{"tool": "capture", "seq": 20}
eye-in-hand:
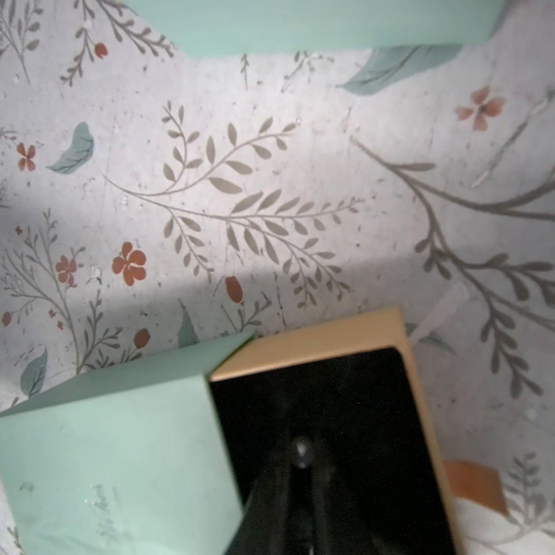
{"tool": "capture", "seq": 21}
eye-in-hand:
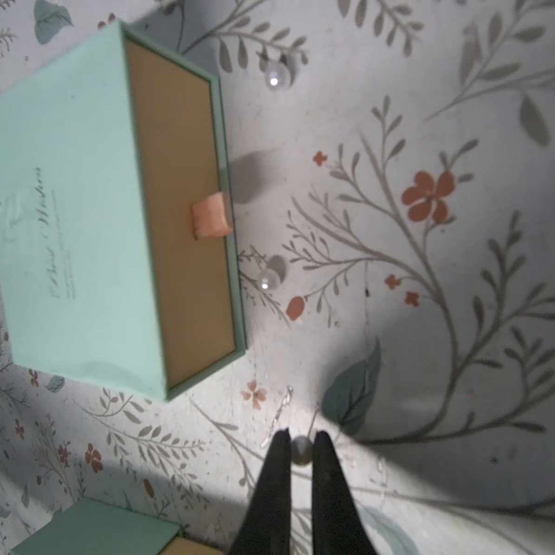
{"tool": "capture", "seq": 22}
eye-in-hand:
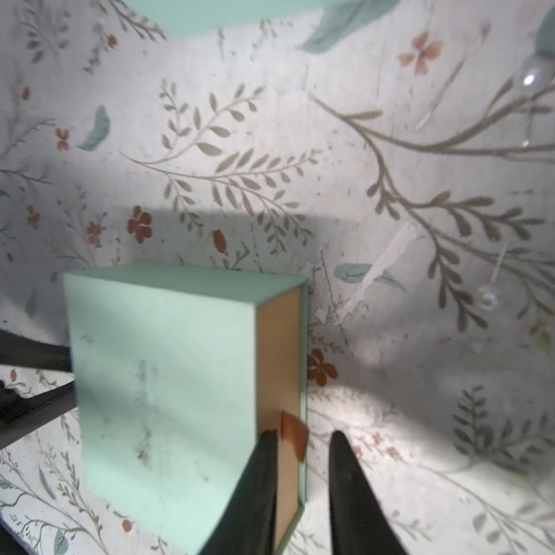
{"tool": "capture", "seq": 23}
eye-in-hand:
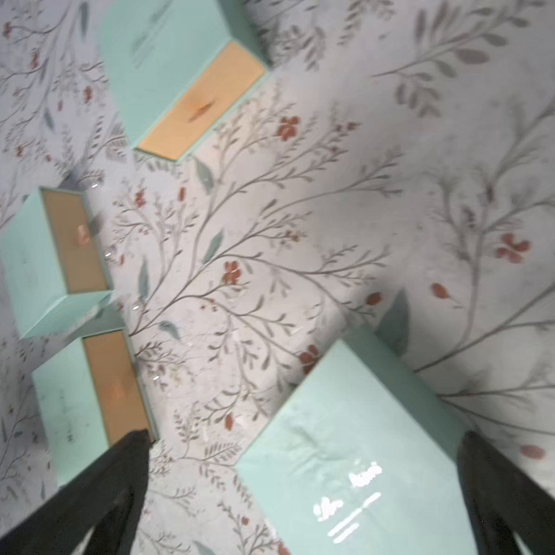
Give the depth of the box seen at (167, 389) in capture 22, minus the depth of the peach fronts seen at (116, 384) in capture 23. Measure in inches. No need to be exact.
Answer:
-5 in
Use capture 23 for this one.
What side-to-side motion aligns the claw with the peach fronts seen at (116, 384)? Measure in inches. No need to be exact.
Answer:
6 in to the left
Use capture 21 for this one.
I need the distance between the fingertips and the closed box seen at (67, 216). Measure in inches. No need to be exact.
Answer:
4 in
